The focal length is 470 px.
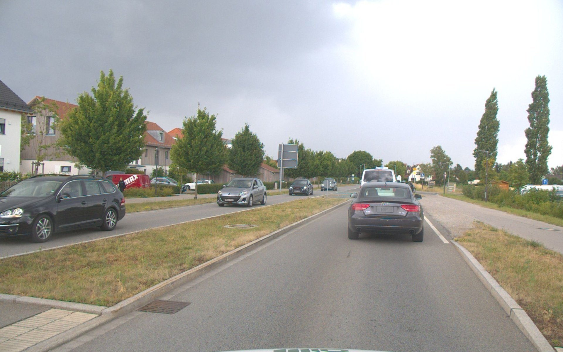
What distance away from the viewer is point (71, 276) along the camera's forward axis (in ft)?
22.4

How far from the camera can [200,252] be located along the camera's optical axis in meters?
8.83

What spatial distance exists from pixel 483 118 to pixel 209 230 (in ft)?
229

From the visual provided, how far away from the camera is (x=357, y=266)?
823 centimetres

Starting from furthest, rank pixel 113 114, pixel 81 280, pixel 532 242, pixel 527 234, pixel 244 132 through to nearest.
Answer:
pixel 244 132, pixel 113 114, pixel 527 234, pixel 532 242, pixel 81 280

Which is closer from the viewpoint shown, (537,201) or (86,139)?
(86,139)

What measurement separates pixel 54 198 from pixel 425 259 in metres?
8.34

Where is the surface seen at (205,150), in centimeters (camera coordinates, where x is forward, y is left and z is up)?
(3616, 611, 167)

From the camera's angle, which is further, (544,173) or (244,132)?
(544,173)

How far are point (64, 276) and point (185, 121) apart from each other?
102ft

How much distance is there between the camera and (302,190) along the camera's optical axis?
1687 inches

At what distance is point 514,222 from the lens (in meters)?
18.7

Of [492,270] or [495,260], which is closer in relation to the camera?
[492,270]

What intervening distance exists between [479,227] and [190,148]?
80.4 ft

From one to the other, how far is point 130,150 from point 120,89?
3346mm

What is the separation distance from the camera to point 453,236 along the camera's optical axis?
1307 centimetres

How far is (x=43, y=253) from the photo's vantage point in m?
8.29

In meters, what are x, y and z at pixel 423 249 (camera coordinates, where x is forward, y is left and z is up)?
(10.28, -2.98, -1.58)

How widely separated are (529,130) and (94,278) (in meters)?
76.2

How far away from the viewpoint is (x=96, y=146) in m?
23.9

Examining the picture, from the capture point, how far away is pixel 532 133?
70.9 meters

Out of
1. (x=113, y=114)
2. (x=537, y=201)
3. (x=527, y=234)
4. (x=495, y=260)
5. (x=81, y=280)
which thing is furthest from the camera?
(x=537, y=201)

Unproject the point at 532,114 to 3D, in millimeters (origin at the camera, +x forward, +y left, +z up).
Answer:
(72207, -37658, 8492)
